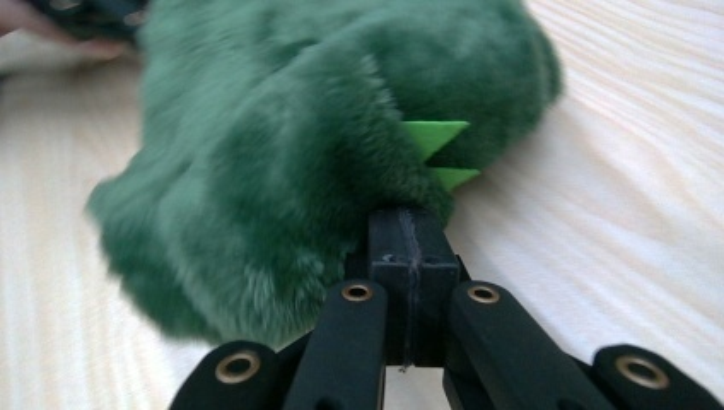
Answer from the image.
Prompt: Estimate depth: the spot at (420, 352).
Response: Around 0.078 metres.

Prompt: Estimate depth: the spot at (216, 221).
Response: Around 0.085 metres.

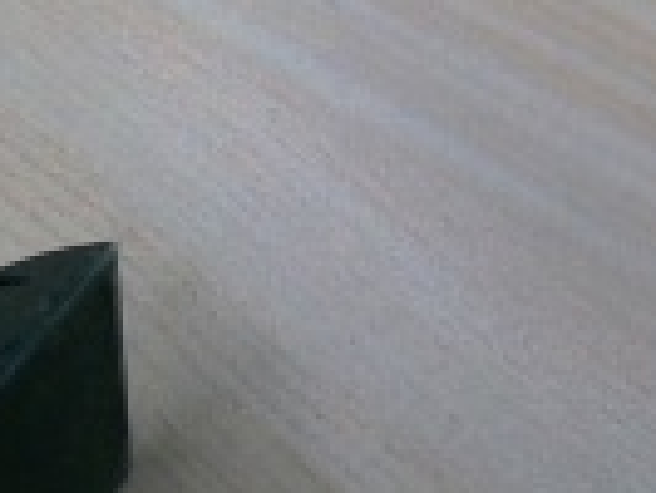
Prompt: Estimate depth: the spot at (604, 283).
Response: Around 0.110 metres.

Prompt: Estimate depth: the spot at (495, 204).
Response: Around 0.116 metres.

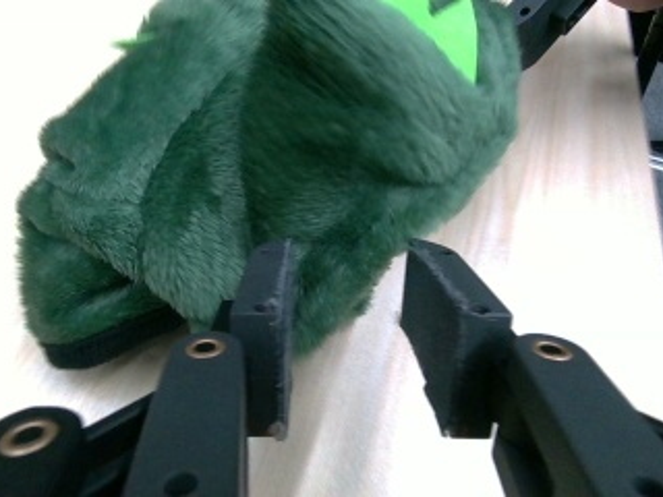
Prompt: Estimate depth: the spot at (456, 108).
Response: Around 0.110 metres.

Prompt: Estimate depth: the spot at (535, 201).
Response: Around 0.207 metres.

